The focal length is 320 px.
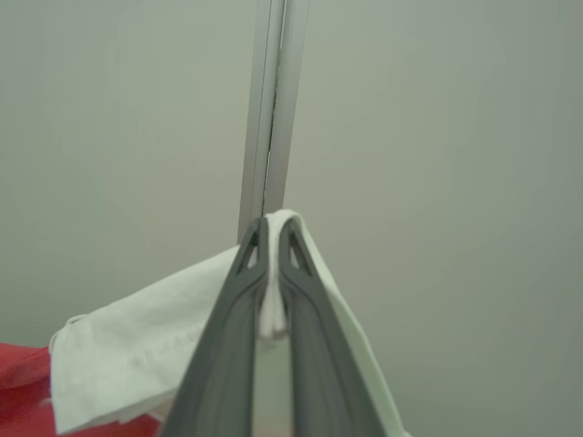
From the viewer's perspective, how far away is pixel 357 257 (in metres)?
0.500

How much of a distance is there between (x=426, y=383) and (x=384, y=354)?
87 millimetres

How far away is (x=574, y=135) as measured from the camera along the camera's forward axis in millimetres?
420

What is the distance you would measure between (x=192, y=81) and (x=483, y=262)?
20.37 inches

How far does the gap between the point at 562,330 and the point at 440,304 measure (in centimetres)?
18.2

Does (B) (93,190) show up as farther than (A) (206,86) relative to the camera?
Yes

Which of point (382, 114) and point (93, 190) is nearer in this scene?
point (382, 114)

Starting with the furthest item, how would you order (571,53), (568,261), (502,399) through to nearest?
(502,399), (568,261), (571,53)

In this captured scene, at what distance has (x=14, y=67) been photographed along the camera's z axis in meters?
0.506

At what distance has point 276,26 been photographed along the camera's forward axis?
451mm

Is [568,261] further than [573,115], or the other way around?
[568,261]

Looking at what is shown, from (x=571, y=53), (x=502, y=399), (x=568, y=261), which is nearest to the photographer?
(x=571, y=53)

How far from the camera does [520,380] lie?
51.1 cm

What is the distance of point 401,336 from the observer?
20.56 inches

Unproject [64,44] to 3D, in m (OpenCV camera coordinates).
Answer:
(-0.375, -0.290, 0.485)

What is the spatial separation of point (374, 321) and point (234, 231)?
27.3cm

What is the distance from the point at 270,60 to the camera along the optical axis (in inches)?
18.06

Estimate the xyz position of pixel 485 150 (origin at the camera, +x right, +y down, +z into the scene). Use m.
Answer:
(0.267, -0.094, 0.439)

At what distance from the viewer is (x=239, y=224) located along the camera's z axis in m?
0.517

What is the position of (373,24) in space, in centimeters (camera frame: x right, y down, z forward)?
(11.2, -26.7, 42.6)

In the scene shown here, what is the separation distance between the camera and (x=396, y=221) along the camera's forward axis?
0.478m

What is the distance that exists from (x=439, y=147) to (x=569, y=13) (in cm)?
22.8

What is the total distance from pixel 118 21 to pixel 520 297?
749mm
